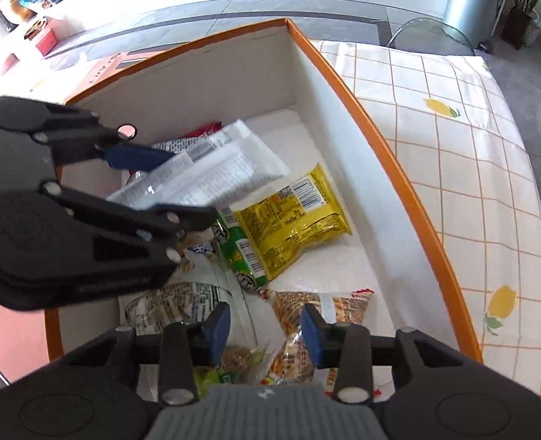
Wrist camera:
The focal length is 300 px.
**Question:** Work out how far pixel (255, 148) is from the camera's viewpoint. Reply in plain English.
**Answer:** Along the camera's viewing axis, pixel (255, 148) is 20.3 centimeters out.

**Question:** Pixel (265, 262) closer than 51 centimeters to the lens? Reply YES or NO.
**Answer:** YES

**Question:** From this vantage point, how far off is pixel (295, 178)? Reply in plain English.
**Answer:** Pixel (295, 178) appears at a camera distance of 27.6 centimeters.

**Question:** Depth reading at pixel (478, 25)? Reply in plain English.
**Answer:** The camera sees pixel (478, 25) at a depth of 87.4 centimeters.

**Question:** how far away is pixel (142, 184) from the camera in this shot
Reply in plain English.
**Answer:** From the viewpoint of this photo, pixel (142, 184) is 19.2 centimeters away.

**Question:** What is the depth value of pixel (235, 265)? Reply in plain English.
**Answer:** The distance between the lens and pixel (235, 265) is 23.2 centimeters.

